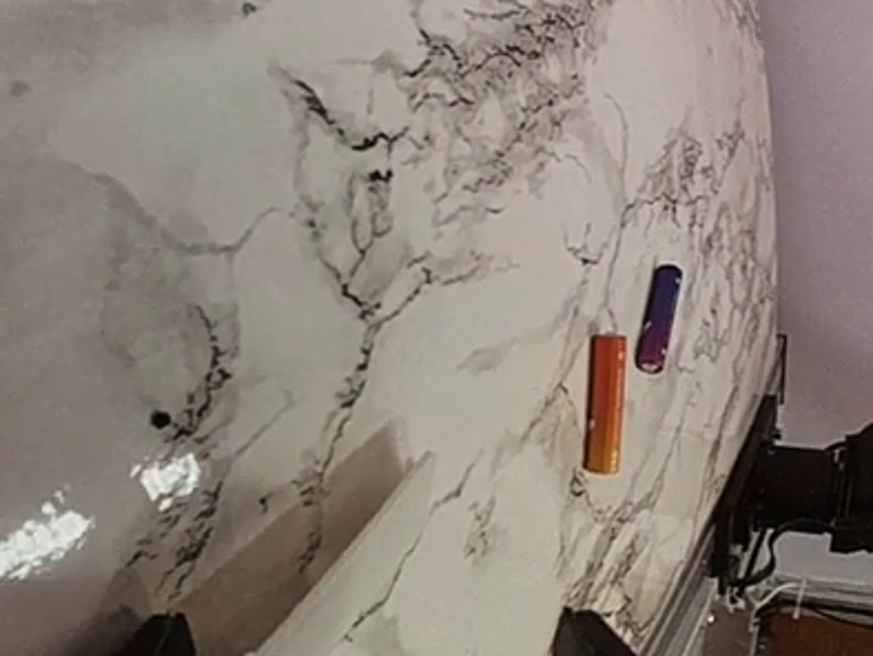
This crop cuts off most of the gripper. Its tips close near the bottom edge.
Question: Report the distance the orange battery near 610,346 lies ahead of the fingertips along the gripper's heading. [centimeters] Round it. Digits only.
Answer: 13

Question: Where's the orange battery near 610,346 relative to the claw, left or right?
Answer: right

